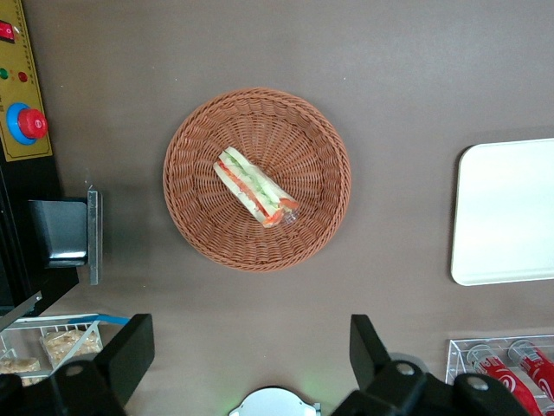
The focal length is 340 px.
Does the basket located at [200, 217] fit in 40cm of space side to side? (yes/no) yes
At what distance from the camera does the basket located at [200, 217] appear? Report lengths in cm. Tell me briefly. The basket located at [200, 217] sits 57.6cm from the camera.
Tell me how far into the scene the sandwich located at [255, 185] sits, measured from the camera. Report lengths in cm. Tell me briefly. The depth of the sandwich located at [255, 185] is 48.8cm.
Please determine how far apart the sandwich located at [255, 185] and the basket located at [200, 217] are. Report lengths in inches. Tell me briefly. From the sandwich located at [255, 185] to the basket located at [200, 217] it is 5.6in.
